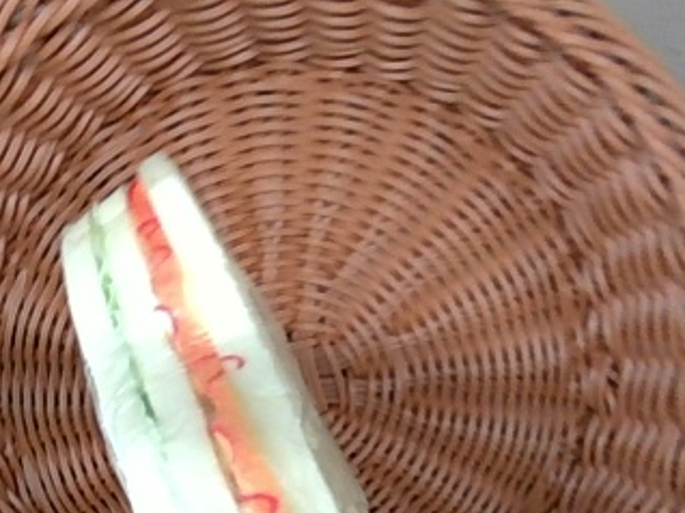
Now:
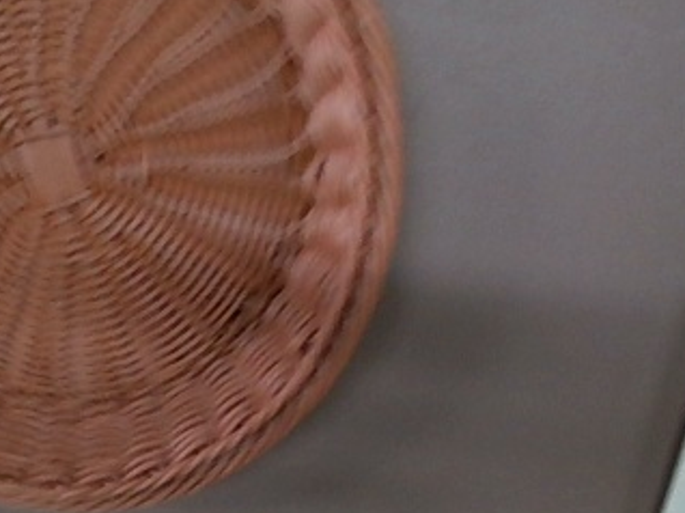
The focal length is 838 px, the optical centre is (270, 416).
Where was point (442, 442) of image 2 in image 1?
out of view
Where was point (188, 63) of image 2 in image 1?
[452, 257]
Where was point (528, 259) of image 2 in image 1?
out of view
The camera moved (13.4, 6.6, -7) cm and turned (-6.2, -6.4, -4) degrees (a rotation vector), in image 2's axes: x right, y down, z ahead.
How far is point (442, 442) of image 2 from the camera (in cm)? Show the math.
Match in image 1: out of view, so can't triangulate
Depth ≈ 39.8 cm
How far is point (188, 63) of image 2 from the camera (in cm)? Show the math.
Match in image 1: (452, 257)
Lens distortion: small
Corrected for the turn = (452, 257) rotated by (6.2, 6.4, 4) degrees = (574, 171)
Shift in x = 574 − 188 = 386 px
Pixels from centre = 574 − 270 = 304 px
Depth = (focal length × move right − pixels from centre × move ahead) ÷ shift = (838 × 13.4 − 304 × (-7)) ÷ 386 = (11229.2 − (-2128)) ÷ 386 = 13357.2 ÷ 386 = 34.6 cm
